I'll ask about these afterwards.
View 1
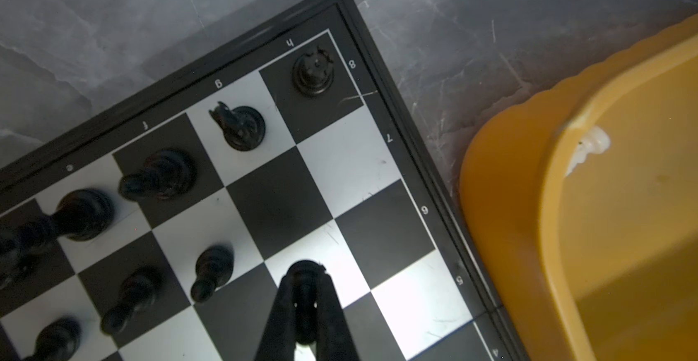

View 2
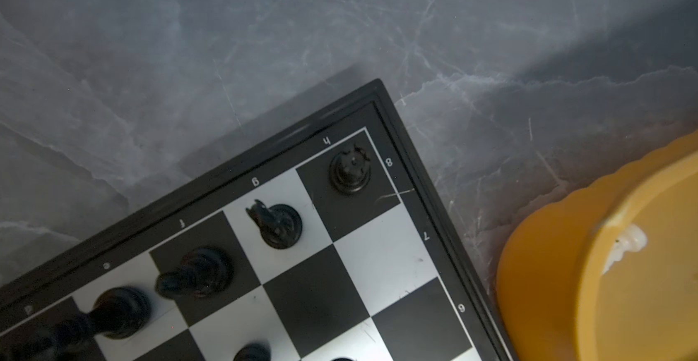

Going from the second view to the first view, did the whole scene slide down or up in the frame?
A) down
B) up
B)
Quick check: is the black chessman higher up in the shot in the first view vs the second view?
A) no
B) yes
B)
